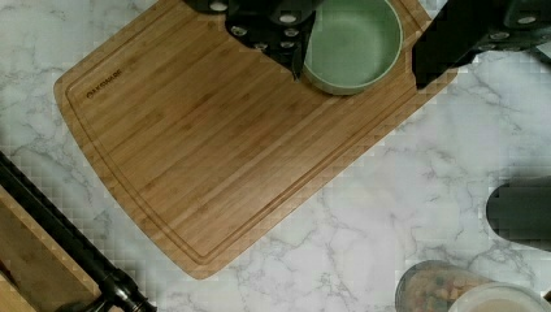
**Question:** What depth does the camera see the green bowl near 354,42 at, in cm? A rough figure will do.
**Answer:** Roughly 48cm.

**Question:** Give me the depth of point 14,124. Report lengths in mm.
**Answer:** Roughly 478mm.

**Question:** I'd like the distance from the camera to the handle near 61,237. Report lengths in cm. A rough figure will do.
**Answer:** Roughly 38cm.

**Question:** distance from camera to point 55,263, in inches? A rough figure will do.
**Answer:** Roughly 17in.

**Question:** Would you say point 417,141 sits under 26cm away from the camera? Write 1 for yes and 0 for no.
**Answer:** 0

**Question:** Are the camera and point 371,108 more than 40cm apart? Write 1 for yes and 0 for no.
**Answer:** 1

